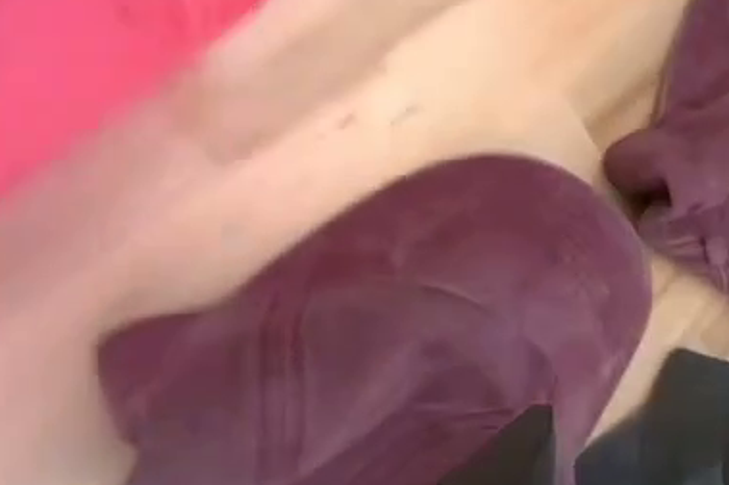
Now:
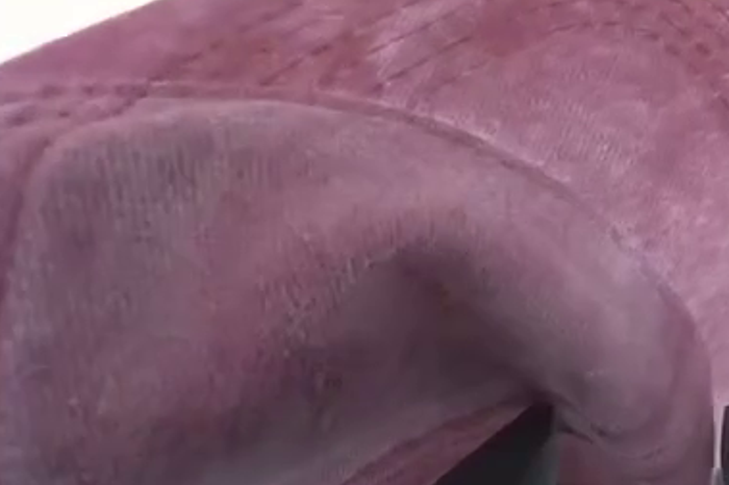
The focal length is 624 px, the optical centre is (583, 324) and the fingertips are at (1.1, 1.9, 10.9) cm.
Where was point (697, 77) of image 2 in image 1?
[539, 243]
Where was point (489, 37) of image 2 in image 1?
[442, 241]
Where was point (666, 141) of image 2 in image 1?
[527, 275]
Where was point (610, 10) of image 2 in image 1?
[496, 220]
